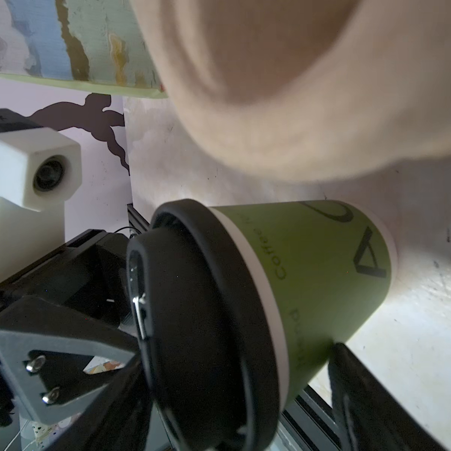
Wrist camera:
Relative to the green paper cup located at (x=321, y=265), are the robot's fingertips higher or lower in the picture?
The robot's fingertips are lower in the picture.
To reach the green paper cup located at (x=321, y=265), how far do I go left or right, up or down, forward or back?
I can touch the green paper cup located at (x=321, y=265) with my fingertips by moving 30 millimeters to the right, 30 millimeters up and 13 millimeters forward.
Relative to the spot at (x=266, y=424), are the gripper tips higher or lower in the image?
The gripper tips are higher in the image.
